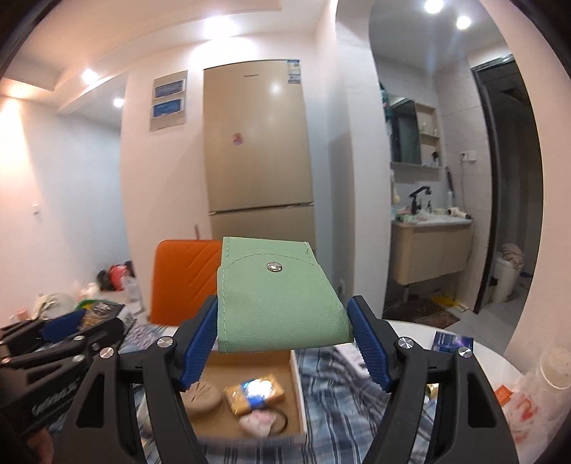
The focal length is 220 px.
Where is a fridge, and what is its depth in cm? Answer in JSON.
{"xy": [257, 150], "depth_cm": 99.0}
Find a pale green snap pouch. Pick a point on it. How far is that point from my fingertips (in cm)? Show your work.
Where the fingertips would meet: pixel (287, 301), depth ≈ 12.9 cm
Pale green snap pouch: pixel (278, 293), depth ≈ 12.4 cm
Ahead = object depth − fingertip depth = 12.4 − 12.9 = -0.5 cm
Right of the fingertips ≈ -0.5 cm
Down from the fingertips ≈ -0.6 cm
Straight-line distance = √(ahead² + right² + down²) = √((-0.5)² + (-0.5)² + (-0.6)²) = 0.9 cm
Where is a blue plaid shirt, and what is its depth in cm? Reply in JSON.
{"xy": [343, 410], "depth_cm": 24.4}
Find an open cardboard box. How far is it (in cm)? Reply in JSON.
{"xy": [297, 389], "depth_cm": 27.4}
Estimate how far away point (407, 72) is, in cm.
136.5
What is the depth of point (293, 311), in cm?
11.5
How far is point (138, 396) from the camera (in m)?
0.248
